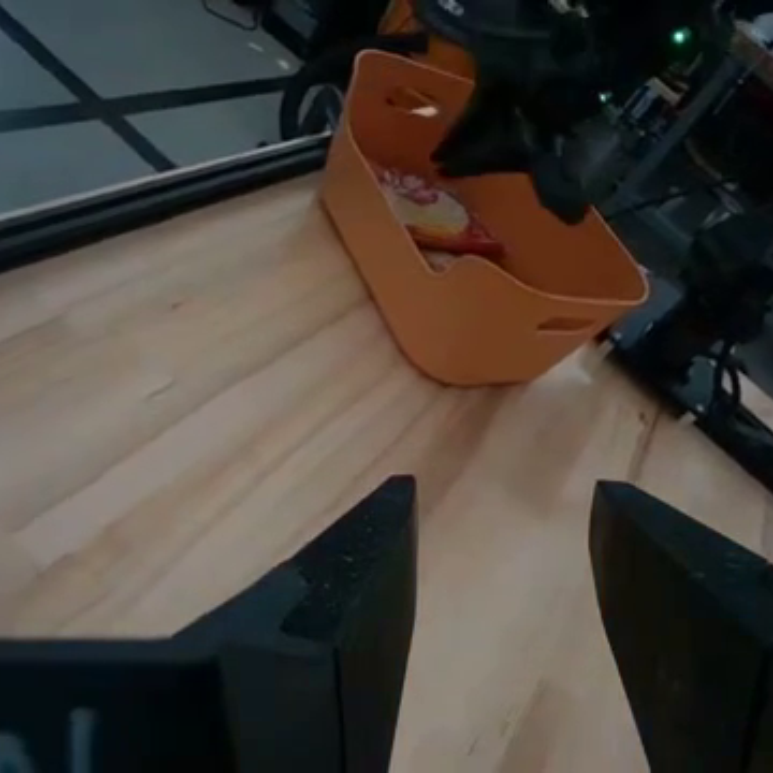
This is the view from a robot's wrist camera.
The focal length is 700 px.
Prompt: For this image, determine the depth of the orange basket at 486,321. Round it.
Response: approx. 0.47 meters

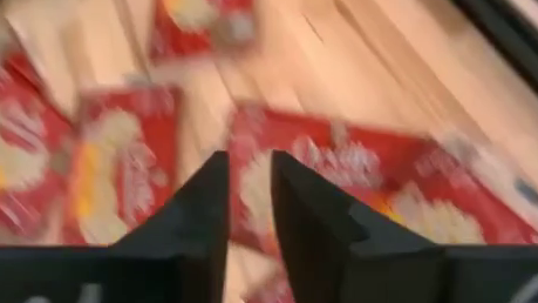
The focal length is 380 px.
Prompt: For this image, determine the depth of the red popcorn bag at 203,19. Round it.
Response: approx. 0.35 meters

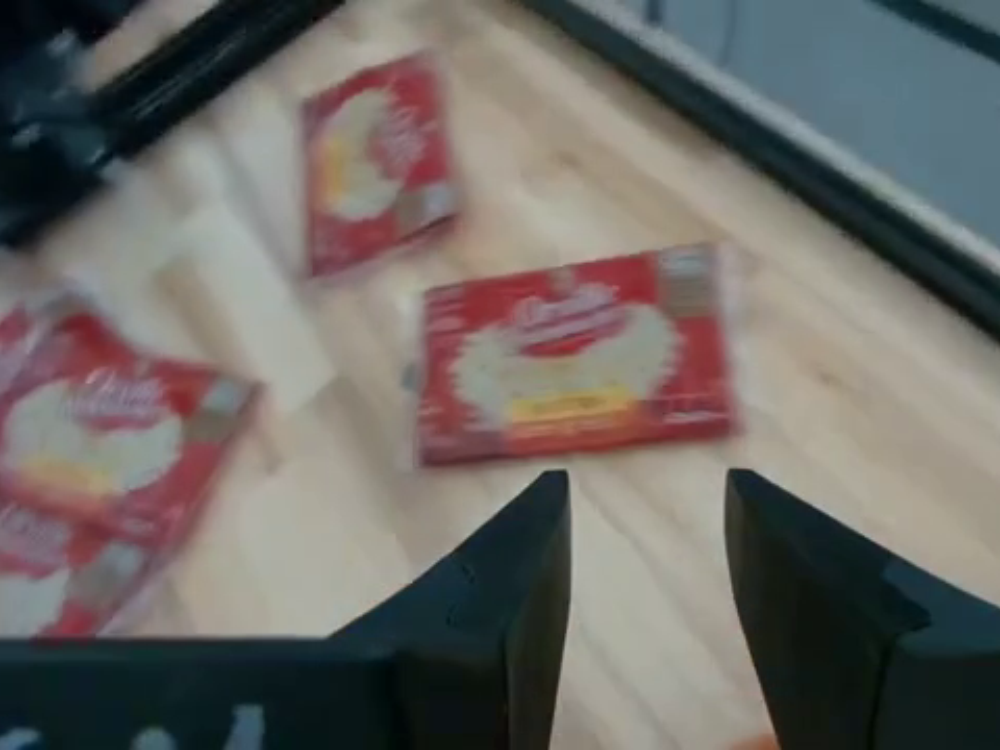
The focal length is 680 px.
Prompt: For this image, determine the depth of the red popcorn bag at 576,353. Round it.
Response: approx. 0.35 meters

